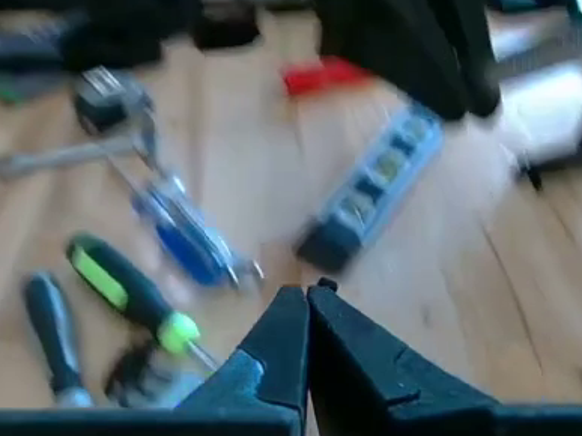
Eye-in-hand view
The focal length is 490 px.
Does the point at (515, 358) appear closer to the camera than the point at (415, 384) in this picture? No.
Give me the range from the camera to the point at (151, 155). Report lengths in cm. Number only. 42
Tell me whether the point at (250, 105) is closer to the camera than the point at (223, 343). No.
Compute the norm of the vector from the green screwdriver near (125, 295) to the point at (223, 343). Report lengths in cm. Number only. 7
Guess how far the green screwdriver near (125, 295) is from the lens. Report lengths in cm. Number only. 30
